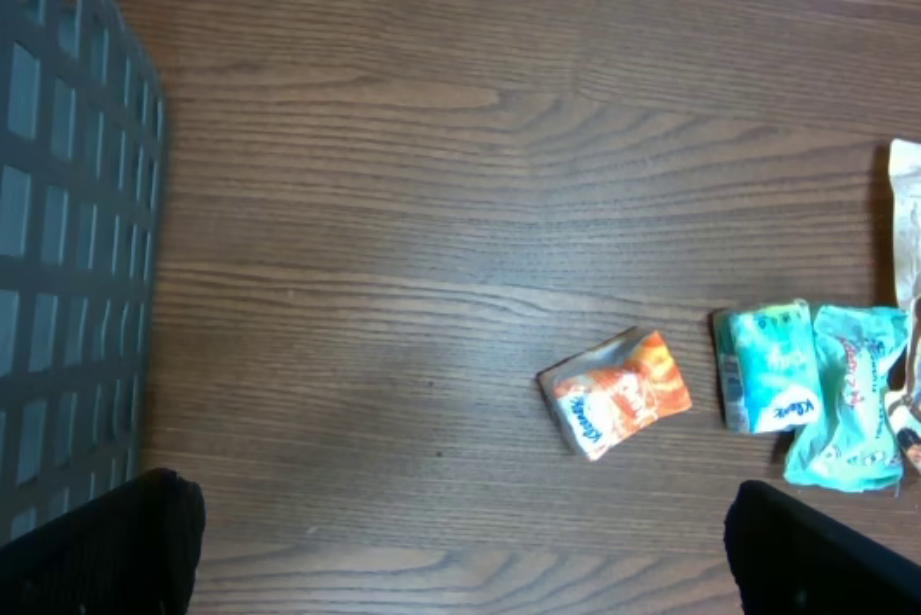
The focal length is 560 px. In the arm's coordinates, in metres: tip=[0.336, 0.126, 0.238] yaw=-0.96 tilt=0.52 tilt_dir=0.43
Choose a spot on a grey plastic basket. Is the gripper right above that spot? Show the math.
Grey plastic basket: at (35, 132)
Where the gripper would land: (416, 383)
Gap right in the image ≈ -0.124 m
Gap up in the image ≈ 0.091 m
Image right, in the arm's axes = (cos(yaw), sin(yaw)) = (cos(-0.96), sin(-0.96)) = (0.574, -0.819)
Image up, in the arm's axes = (-sin(yaw), cos(yaw)) = (0.819, 0.574)
Move = gap right × image right + gap up × image up = -0.124 × (0.574, -0.819) + 0.091 × (0.819, 0.574) = (0.003, 0.154) m
Target = tip + move = (0.336, 0.126) + (0.003, 0.154) = (0.339, 0.280) m
Length of the move = √(0.003² + 0.154²) = 0.154 m
Lined up (within 0.02 m)? 0.154 ≥ 0.02, so no
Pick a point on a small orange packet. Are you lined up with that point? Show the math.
Small orange packet: at (613, 388)
Where the gripper would land: (416, 383)
Gap right in the image ≈ 0.110 m
Gap up in the image ≈ 0.000 m
Image right, in the arm's axes = (cos(yaw), sin(yaw)) = (cos(-0.96), sin(-0.96)) = (0.574, -0.819)
Image up, in the arm's axes = (-sin(yaw), cos(yaw)) = (0.819, 0.574)
Move = gap right × image right + gap up × image up = 0.110 × (0.574, -0.819) + 0.000 × (0.819, 0.574) = (0.063, -0.090) m
Target = tip + move = (0.336, 0.126) + (0.063, -0.090) = (0.399, 0.036) m
Length of the move = √(0.063² + (-0.090)²) = 0.110 m
Lined up (within 0.02 m)? 0.110 ≥ 0.02, so no
